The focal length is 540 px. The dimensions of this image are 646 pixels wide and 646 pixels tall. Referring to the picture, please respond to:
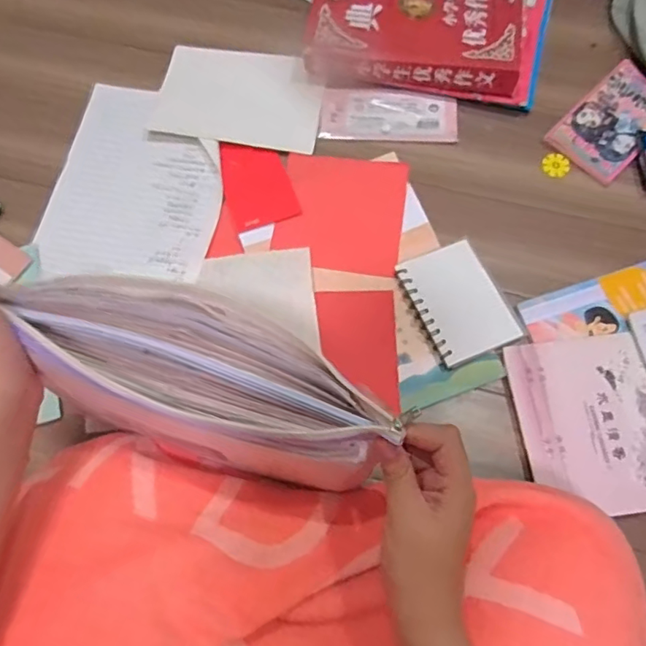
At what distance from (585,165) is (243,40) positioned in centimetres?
50.0

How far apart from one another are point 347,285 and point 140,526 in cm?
32.1

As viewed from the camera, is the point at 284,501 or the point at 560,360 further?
the point at 560,360

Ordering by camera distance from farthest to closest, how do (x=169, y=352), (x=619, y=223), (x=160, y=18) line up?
(x=160, y=18) > (x=619, y=223) > (x=169, y=352)

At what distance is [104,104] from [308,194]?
0.295 metres

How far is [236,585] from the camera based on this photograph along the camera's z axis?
1.334ft

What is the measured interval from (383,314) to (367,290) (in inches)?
1.24

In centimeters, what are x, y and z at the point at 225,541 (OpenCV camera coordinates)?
(-7.7, 17.1, 41.7)

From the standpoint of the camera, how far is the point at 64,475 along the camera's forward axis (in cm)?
43.2

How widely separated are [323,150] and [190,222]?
0.185 meters

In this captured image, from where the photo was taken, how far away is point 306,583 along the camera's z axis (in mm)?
415

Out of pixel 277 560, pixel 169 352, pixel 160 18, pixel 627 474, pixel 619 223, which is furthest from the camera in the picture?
pixel 160 18

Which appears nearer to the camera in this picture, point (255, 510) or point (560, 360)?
point (255, 510)

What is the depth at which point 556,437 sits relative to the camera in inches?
21.15

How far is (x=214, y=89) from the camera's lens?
2.281 ft

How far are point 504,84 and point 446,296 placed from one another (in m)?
0.284

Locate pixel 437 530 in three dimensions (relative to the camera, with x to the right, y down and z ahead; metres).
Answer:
(0.069, 0.125, 0.323)

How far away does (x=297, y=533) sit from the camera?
429 millimetres

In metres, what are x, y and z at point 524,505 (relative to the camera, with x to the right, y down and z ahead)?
(0.156, 0.142, 0.419)

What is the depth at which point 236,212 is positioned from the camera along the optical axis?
63.2 centimetres

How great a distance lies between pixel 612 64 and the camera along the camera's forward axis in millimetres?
692

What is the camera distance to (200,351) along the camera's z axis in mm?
380
